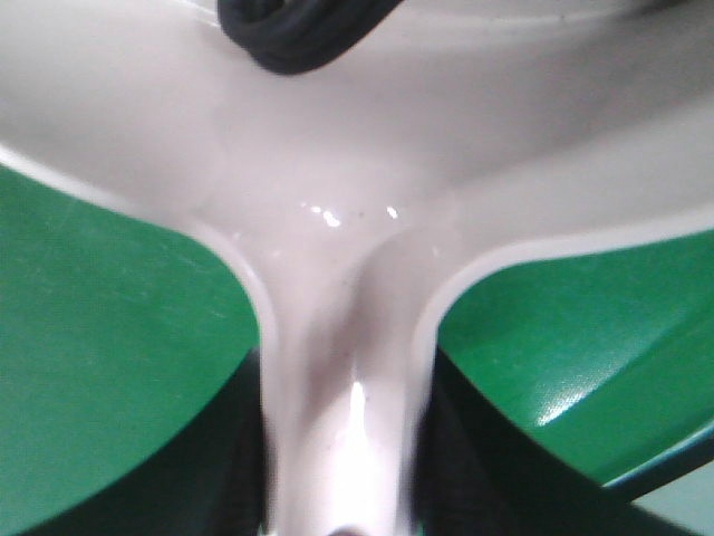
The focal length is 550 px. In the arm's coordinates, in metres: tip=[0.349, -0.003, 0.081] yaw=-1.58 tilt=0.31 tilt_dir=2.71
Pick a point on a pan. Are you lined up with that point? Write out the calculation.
Pan: pixel (336, 168)
Spot straight below the gripper: (342, 380)
Error right in the image: about -0.005 m
Error up in the image: about 0.039 m
Image right, in the arm's axes = (cos(yaw), sin(yaw)) = (cos(-1.58), sin(-1.58)) = (-0.009, -1.000)
Image up, in the arm's axes = (-sin(yaw), cos(yaw)) = (1.000, -0.009)
Move = error right * image right + error up * image up = -0.005 * (-0.009, -1.000) + 0.039 * (1.000, -0.009) = (0.039, 0.005) m
New position = tip + move = (0.349, -0.003) + (0.039, 0.005) = (0.388, 0.002) m
Distance to move = sqrt(0.039^2 + 0.005^2) = 0.039 m
Lined up (within 0.02 m)? 0.039 >= 0.02, so no
